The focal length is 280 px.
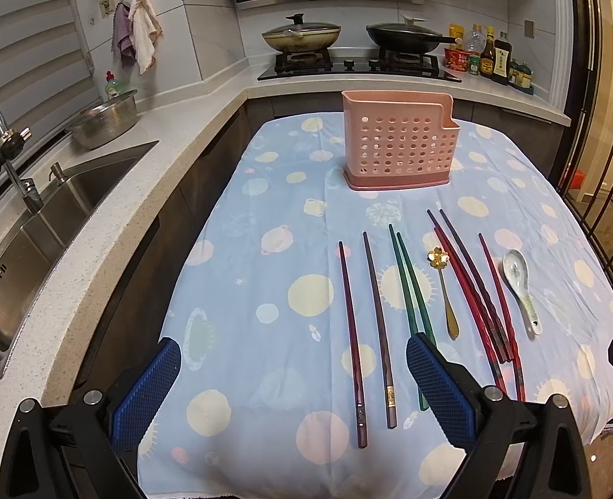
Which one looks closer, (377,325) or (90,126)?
(377,325)

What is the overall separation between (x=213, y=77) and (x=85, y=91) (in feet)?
1.739

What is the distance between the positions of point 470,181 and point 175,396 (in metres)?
0.547

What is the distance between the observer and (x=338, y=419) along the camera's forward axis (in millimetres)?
207

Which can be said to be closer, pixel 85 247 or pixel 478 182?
pixel 85 247

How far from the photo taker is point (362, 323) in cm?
27.3

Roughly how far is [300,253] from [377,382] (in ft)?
0.591

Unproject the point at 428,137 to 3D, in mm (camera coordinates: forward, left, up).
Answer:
(362, -184, 167)

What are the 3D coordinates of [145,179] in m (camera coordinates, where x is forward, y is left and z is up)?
(0.410, 0.277, 0.122)

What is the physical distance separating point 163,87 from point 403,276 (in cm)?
98.9

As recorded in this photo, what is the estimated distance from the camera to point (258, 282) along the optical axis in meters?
0.319

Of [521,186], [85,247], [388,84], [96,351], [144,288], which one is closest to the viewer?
[96,351]

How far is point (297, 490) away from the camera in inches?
6.43

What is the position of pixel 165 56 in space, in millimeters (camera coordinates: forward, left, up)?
(686, 468, 666)

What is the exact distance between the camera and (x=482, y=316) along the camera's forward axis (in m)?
0.258

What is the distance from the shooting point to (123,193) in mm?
388

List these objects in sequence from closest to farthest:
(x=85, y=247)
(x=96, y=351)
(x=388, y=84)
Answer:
(x=96, y=351), (x=85, y=247), (x=388, y=84)

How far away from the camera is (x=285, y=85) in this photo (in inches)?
30.71

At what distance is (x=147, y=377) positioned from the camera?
0.075 meters

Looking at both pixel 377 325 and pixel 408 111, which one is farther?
pixel 408 111

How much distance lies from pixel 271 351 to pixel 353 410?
9.9cm

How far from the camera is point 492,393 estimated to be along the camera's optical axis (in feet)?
0.208

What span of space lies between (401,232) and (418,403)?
0.220 m
